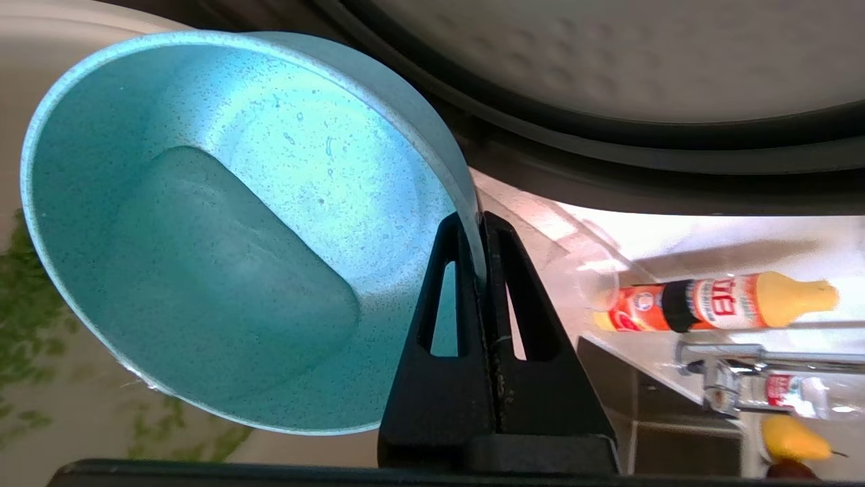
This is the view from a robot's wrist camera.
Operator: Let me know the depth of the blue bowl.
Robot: 15.4 cm
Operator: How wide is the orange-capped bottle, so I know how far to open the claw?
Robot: 5.3 cm
